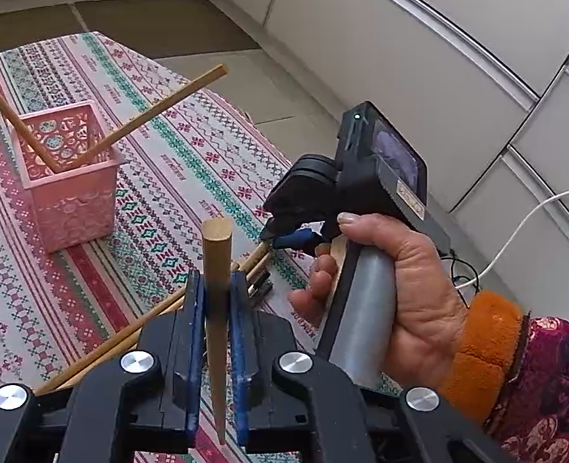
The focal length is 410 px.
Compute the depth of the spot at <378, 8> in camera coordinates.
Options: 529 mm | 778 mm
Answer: 778 mm
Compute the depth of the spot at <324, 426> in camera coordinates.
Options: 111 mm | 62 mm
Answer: 62 mm
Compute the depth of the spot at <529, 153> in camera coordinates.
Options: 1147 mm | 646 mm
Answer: 646 mm
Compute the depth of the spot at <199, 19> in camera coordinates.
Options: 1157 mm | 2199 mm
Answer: 1157 mm
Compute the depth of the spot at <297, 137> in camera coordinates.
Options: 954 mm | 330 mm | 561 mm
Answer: 954 mm
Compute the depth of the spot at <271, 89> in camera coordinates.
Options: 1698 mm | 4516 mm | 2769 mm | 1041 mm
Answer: 1041 mm
